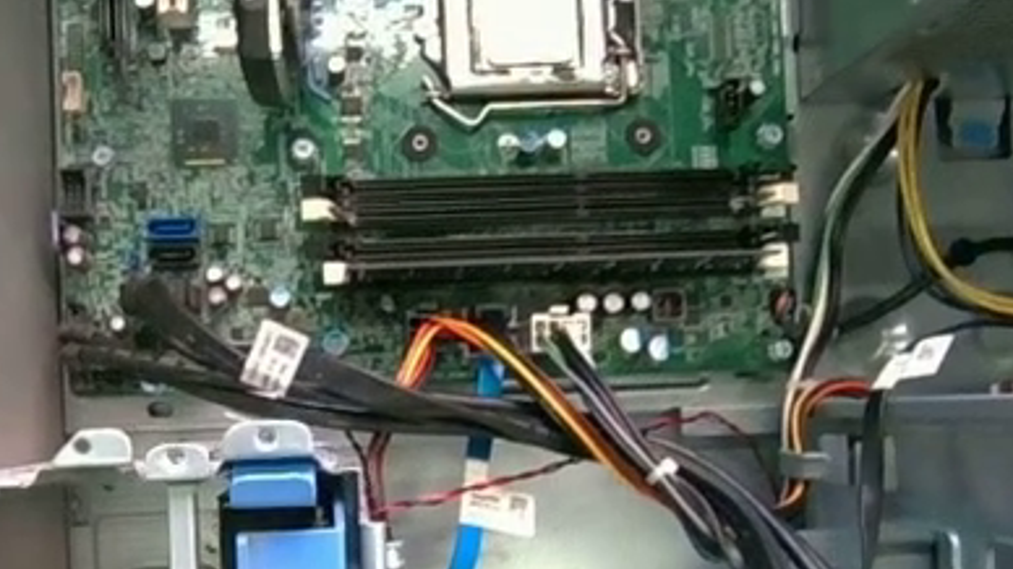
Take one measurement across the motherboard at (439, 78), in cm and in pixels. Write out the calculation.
True span ≈ 24.1 cm
Edges: (61, 78), (784, 78)
Span in pixels = 784 - 61 = 723 px
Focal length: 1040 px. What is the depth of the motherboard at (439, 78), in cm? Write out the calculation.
Depth = focal length · true span / span in pixels = 1040 · 24.1 / 723 = 34.7 cm
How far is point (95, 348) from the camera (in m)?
0.301
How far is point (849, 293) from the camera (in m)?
0.354
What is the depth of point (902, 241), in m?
0.327
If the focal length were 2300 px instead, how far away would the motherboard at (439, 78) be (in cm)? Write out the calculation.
Depth = focal length · true span / span in pixels = 2300 · 24.1 / 723 = 76.7 cm
